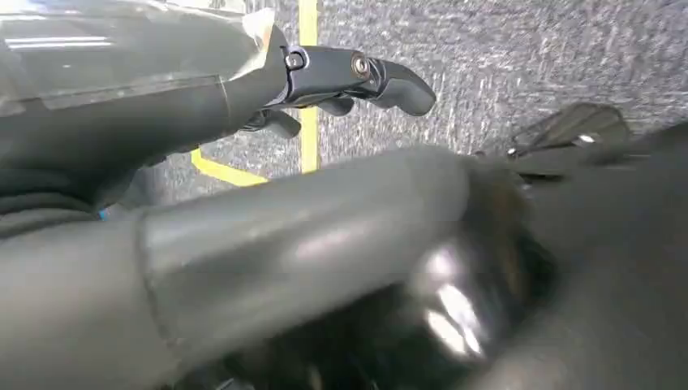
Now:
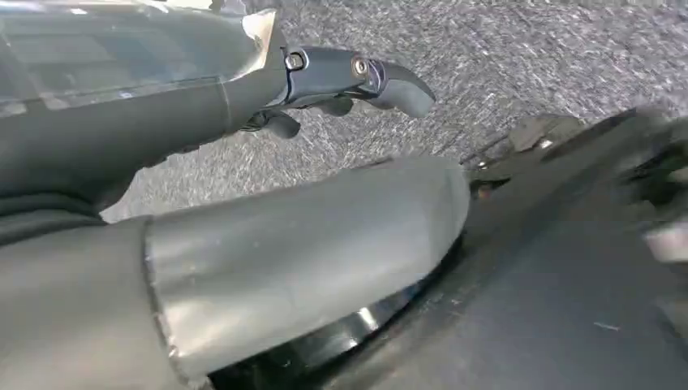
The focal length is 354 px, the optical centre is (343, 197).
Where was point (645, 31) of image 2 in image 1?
out of view
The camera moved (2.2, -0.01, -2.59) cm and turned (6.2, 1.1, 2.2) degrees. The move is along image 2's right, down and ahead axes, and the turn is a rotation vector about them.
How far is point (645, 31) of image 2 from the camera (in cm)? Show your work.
In image 1: out of view, so can't triangulate
Depth by eye ≈ 30.0 cm
